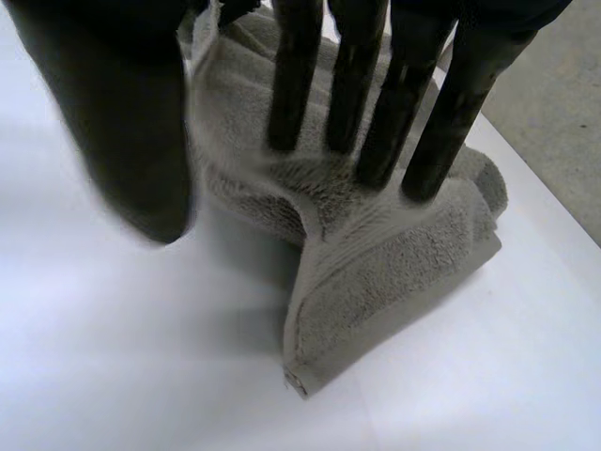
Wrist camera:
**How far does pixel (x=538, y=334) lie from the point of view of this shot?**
12.6 inches

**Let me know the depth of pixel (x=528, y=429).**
9.6 inches

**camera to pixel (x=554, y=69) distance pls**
25.4 inches

